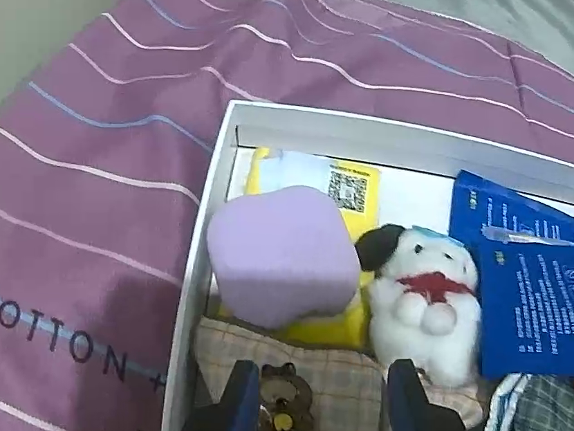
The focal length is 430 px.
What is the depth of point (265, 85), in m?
0.238
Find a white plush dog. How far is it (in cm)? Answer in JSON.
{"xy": [423, 295], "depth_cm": 16.1}
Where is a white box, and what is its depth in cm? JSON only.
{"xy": [216, 198], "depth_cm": 19.1}
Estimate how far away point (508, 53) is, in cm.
31.9
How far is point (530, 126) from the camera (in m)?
0.275
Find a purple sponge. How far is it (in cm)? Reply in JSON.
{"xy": [281, 260], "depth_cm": 17.8}
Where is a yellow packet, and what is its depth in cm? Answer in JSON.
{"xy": [350, 326], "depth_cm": 18.5}
